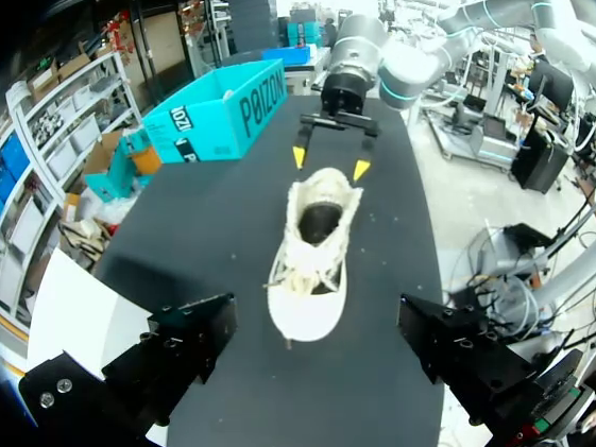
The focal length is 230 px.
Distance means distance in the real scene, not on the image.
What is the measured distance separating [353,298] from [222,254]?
21.4 centimetres

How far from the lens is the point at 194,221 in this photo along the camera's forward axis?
404 millimetres

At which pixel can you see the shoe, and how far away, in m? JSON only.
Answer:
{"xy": [312, 247], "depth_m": 0.237}

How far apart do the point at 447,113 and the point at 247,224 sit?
2888mm

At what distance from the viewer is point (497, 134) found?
1226 millimetres

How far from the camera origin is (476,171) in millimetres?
1428

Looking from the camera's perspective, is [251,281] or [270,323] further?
[251,281]

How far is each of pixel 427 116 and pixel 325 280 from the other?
2496 millimetres

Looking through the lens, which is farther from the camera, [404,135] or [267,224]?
[404,135]

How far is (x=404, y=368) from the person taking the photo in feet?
0.691

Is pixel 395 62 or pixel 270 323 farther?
pixel 395 62

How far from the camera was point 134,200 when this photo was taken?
54.79 inches

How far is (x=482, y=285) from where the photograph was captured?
0.741 meters

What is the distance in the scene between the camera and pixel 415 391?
0.188 meters

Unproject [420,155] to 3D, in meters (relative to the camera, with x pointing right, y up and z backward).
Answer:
(0.998, 0.568, -1.599)

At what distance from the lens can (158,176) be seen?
1.735ft

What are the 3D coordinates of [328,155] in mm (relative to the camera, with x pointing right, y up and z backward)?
(66, 150, -477)

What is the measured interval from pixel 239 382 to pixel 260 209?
285 mm
